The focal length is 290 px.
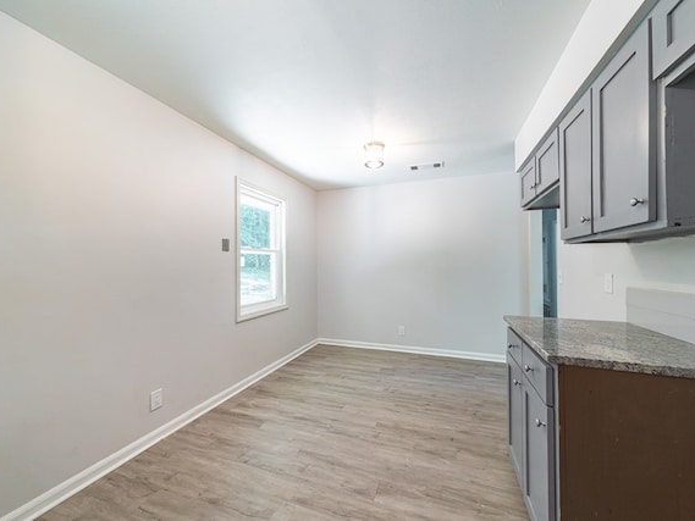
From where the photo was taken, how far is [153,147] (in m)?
2.16

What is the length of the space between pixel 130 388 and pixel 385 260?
3180mm

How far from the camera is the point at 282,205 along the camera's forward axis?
152 inches

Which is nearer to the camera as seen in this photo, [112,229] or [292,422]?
[112,229]

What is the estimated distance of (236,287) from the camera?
2.96m

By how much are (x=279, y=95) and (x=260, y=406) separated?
101 inches

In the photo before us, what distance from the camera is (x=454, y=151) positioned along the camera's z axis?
3.06 m

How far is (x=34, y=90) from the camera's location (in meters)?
1.57

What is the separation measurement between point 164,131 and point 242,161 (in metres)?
0.87

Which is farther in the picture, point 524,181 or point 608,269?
point 524,181

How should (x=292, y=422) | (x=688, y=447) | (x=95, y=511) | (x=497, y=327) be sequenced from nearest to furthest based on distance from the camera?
(x=688, y=447), (x=95, y=511), (x=292, y=422), (x=497, y=327)

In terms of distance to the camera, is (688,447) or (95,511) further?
(95,511)

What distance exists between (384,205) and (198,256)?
2.64 metres

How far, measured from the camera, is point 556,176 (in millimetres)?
1738

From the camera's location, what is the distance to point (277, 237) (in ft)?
12.8

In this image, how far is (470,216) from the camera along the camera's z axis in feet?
12.6

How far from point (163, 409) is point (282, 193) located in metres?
2.58

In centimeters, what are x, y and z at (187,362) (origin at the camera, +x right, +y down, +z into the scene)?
(-131, 84, 243)

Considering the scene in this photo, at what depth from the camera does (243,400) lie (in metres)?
2.77

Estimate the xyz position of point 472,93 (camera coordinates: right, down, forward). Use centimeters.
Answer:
(88, -118, 202)

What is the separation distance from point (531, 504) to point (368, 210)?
3.63 metres

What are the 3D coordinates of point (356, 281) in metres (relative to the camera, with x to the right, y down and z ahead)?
(0.14, 0.32, 4.47)

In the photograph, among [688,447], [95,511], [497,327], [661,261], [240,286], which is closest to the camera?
[688,447]
